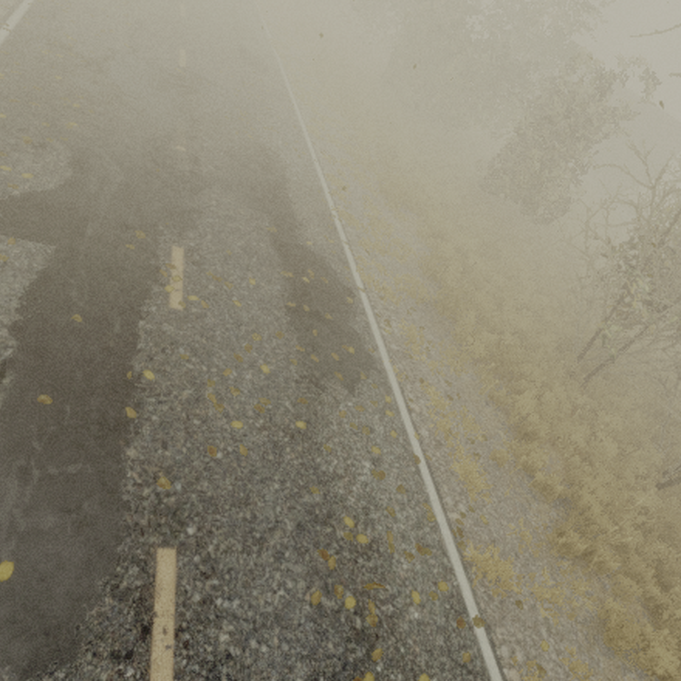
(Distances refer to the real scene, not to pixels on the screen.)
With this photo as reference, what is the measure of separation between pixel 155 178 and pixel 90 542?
6.90 metres

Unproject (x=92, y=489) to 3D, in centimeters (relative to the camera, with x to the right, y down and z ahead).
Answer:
(-238, 144, 462)

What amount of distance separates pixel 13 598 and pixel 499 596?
546 cm

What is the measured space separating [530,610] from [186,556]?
15.2 feet

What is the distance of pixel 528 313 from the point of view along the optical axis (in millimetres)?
13181

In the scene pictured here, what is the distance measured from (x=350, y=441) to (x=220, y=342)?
2.27 metres

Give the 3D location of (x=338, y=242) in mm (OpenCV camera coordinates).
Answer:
(-59, -2110, 11034)

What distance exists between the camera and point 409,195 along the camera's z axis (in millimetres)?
15002

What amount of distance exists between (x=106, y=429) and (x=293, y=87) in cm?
1657

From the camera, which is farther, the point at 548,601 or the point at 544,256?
the point at 544,256

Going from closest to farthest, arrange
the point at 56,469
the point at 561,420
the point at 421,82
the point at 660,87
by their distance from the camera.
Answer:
the point at 56,469
the point at 561,420
the point at 421,82
the point at 660,87

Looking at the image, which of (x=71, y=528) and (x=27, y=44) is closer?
(x=71, y=528)

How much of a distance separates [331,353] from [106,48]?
10143mm

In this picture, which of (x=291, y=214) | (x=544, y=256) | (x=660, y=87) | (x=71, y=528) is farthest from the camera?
(x=660, y=87)

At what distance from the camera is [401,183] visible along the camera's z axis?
14.9m

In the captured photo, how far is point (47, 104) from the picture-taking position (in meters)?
9.40

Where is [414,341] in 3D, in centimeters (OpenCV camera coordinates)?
(144, 5, 979)

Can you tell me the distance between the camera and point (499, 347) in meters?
10.2

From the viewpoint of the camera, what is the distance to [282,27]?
24.8 meters

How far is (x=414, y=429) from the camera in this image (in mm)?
7698

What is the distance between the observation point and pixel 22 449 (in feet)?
15.1

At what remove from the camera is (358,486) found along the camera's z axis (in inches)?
245

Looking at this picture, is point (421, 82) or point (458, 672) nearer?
point (458, 672)
